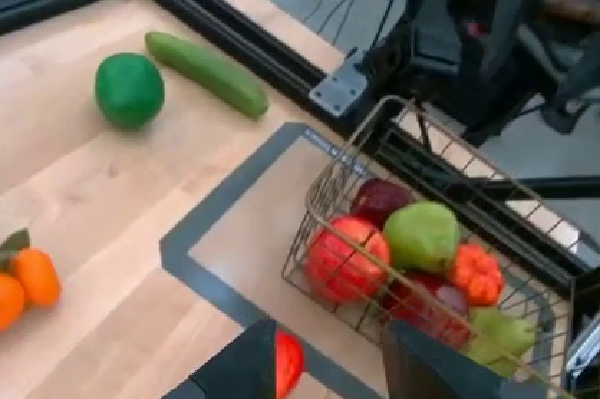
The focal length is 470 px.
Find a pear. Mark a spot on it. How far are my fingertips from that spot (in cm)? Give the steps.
Where the fingertips would meet: pixel (328, 344), depth ≈ 11.0 cm
Pear: pixel (422, 227), depth ≈ 43.2 cm
Ahead = object depth − fingertip depth = 43.2 − 11.0 = 32.2 cm
Right of the fingertips ≈ 11.8 cm
Down from the fingertips ≈ -5.2 cm
Straight-line distance = √(ahead² + right² + down²) = √(32.2² + 11.8² + (-5.2)²) = 34.7 cm
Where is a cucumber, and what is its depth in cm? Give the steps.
Pixel: (193, 59)
Edge pixels: (149, 32), (267, 105)
Apparent size = √((267 − 149)² + (105 − 32)²) = 139 px
Actual size ≈ 16.3 cm
Distance from the camera = focal length × actual size / apparent size = 470 × 16.3 / 139 = 55.1 cm
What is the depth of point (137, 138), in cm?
48.4
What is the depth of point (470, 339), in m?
0.416
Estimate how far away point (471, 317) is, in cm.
44.9
